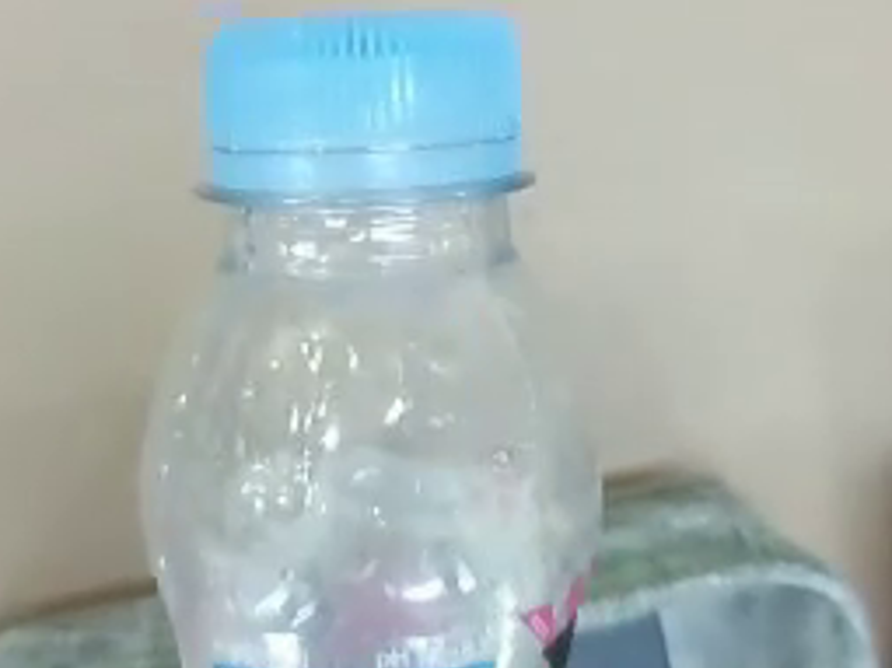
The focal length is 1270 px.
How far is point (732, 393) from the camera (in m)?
0.402
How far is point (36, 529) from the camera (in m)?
0.406
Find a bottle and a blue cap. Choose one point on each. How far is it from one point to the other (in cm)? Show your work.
Bottle: at (372, 480), depth ≈ 10.0 cm
Blue cap: at (404, 103), depth ≈ 10.3 cm
Offset across the image ≈ 3.1 cm
Depth offset = 10.3 - 10.0 = 0.3 cm
Straight-line distance = √(offset across the image² + depth offset²) = √(3.1² + 0.3²) = 3.1 cm
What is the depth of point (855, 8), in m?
0.386
